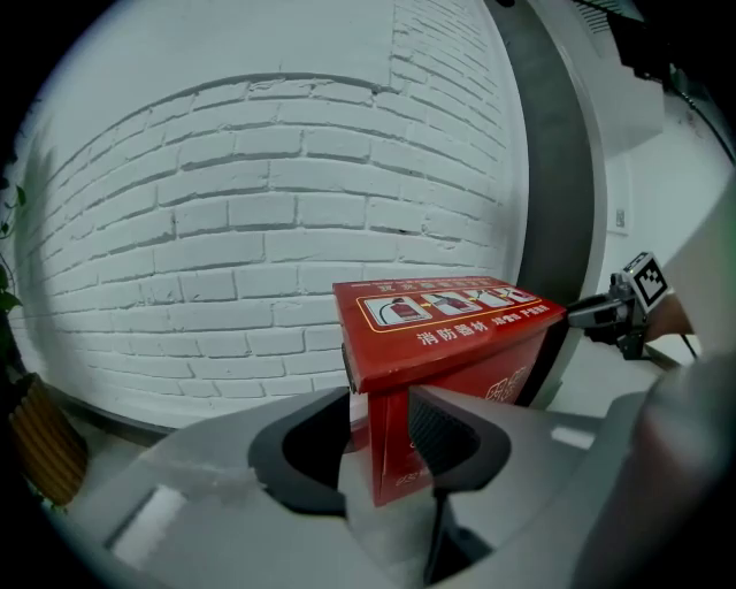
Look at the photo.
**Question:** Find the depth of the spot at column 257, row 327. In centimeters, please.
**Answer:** about 30.6 centimeters

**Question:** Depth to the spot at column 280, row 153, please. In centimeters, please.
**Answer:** about 22.4 centimeters

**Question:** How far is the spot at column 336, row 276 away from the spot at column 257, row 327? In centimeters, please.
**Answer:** about 18.9 centimeters

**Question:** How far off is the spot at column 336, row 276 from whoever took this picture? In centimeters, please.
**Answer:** about 32.2 centimeters

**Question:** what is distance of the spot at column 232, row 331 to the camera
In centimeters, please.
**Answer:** about 29.2 centimeters

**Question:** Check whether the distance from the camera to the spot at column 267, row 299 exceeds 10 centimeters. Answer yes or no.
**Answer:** yes

